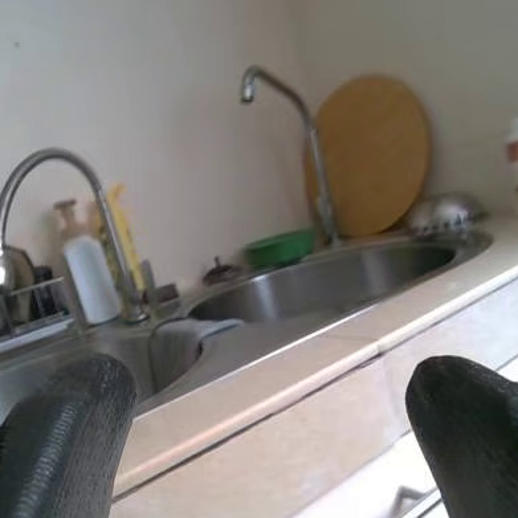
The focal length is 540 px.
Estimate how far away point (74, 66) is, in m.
0.82
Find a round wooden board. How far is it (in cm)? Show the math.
Location: (372, 125)
Opposite edges: (364, 77), (392, 224)
Size in the image = sqrt((392 - 364)^2 + (224 - 77)^2) = 150 px
Physical size: about 26.1 cm
Distance from the camera = focal length * physical size / size in the image = 540 * 26.1 / 150 = 94.0 cm
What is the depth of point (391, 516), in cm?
41.4
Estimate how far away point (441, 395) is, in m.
0.09
